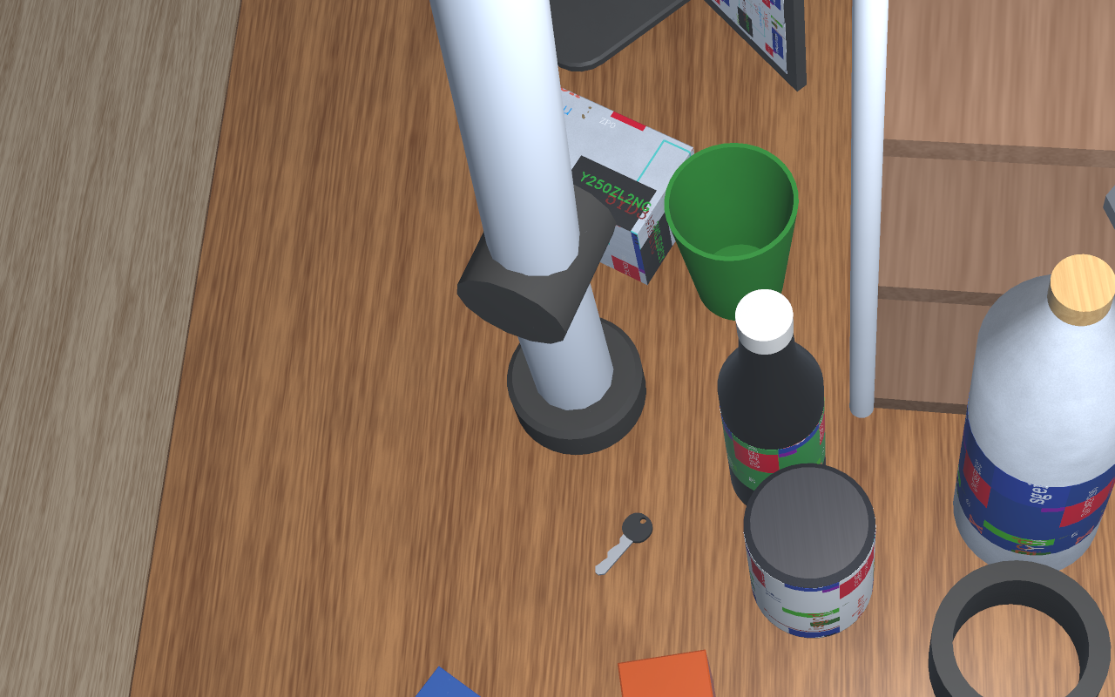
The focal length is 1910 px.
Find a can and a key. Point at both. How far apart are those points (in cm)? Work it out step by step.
Can: pixel (810, 549), depth ≈ 106.4 cm
Key: pixel (627, 538), depth ≈ 119.5 cm
Difference across the image ≈ 9.7 cm
Depth difference = 119.5 - 106.4 = 13.1 cm
Distance = sqrt(difference across the image^2 + depth difference^2) = sqrt(9.7^2 + 13.1^2) = 16.3 cm
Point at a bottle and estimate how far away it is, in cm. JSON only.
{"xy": [1041, 419], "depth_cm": 94.3}
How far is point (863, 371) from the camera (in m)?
1.14
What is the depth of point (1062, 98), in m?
0.91
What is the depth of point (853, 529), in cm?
106.6
